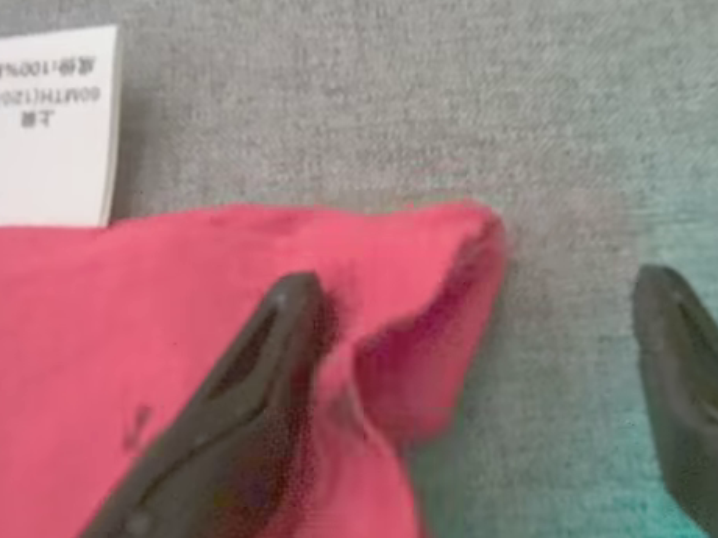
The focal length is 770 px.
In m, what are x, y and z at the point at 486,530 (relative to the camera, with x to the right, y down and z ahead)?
(0.017, 0.034, 0.100)

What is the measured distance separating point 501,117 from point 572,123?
1.1 centimetres

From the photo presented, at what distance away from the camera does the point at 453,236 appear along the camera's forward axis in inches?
4.07

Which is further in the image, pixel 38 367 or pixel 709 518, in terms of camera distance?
pixel 38 367

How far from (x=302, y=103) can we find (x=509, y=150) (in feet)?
0.113

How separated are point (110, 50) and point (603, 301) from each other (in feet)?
0.276

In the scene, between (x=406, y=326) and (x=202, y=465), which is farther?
(x=406, y=326)

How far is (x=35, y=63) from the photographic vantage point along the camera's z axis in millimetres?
126

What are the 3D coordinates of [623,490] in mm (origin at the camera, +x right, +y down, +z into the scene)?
(35, 29, 98)

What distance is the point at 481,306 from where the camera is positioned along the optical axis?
0.106 meters

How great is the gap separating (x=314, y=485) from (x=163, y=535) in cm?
2.7

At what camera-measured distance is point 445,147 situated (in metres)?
0.117

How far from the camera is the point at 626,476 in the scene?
0.098 meters

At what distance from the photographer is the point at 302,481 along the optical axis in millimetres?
98

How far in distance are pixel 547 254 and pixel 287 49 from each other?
56mm

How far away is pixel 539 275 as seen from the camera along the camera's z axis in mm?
108

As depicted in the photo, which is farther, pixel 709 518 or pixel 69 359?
pixel 69 359

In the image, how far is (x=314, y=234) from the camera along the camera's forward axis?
0.369 ft

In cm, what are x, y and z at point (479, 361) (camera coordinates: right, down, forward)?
(1.7, 1.3, 10.6)

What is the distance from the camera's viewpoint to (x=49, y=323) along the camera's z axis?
117mm

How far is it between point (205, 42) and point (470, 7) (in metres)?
0.045
